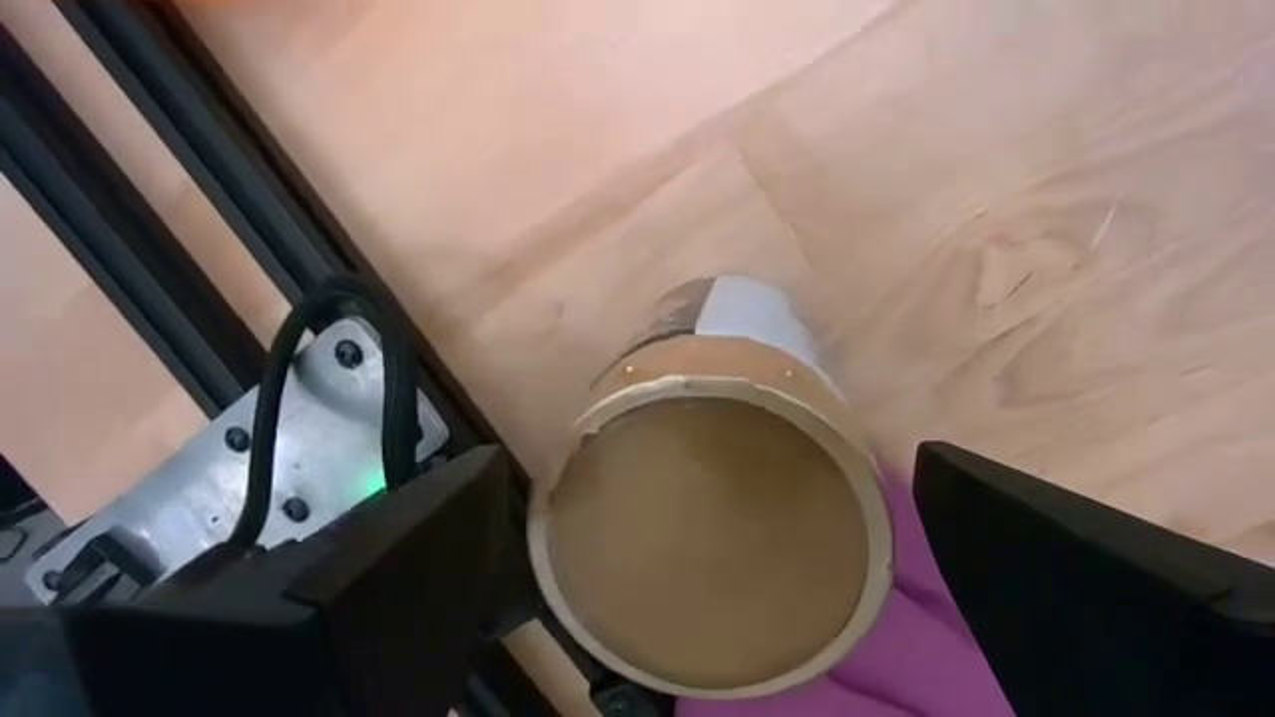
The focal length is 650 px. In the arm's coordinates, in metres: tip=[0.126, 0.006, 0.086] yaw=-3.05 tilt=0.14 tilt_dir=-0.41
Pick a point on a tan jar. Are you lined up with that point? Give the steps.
Tan jar: at (708, 508)
Going straight down, the gripper lands at: (701, 477)
Error right in the picture ≈ 0.002 m
Error up in the picture ≈ -0.003 m
Picture right, in the arm's axes = (cos(yaw), sin(yaw)) = (cos(-3.05), sin(-3.05)) = (-0.996, -0.091)
Picture up, in the arm's axes = (-sin(yaw), cos(yaw)) = (0.091, -0.996)
Move = error right × picture right + error up × picture up = 0.002 × (-0.996, -0.091) + (-0.003) × (0.091, -0.996) = (-0.002, 0.003) m
New position = tip + move = (0.126, 0.006) + (-0.002, 0.003) = (0.124, 0.009) m
Length of the move = √((-0.002)² + 0.003²) = 0.004 m
Lined up (within 0.02 m)? 0.004 < 0.02, so yes
